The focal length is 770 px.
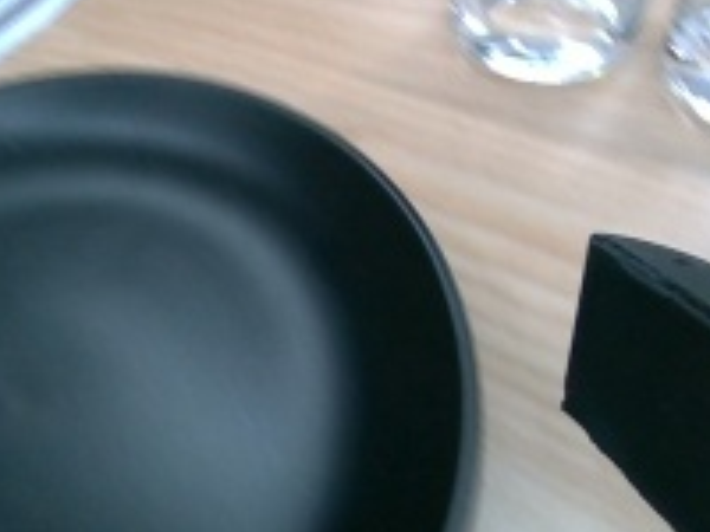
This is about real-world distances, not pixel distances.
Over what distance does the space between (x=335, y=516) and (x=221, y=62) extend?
0.189 m

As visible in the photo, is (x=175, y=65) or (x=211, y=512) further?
(x=175, y=65)

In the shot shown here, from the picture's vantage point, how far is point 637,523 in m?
0.184

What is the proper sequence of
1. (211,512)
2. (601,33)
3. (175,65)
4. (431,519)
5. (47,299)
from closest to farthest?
(431,519), (211,512), (47,299), (601,33), (175,65)

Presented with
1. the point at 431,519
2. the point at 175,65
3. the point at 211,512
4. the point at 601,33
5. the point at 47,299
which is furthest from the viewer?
the point at 175,65

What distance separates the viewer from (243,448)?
7.10 inches

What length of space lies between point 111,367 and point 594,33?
18.6 cm

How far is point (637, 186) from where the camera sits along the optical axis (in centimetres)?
24.8

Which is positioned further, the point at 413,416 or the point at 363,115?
the point at 363,115

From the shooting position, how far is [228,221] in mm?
214

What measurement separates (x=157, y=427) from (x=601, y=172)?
155mm

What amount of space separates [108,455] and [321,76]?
163 millimetres

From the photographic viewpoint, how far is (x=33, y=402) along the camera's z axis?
18.9cm

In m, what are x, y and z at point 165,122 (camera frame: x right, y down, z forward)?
(-0.057, -0.043, 0.223)

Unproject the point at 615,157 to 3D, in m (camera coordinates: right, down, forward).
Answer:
(0.078, -0.034, 0.256)

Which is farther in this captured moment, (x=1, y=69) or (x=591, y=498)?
(x=1, y=69)

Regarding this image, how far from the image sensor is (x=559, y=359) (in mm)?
210

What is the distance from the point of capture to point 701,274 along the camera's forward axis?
84mm

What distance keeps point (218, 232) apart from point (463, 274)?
0.070 m

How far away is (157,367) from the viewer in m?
0.194

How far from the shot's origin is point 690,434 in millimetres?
80

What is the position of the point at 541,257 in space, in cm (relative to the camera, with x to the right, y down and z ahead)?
(5.1, -0.3, 23.1)

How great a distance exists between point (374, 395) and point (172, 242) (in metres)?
0.076
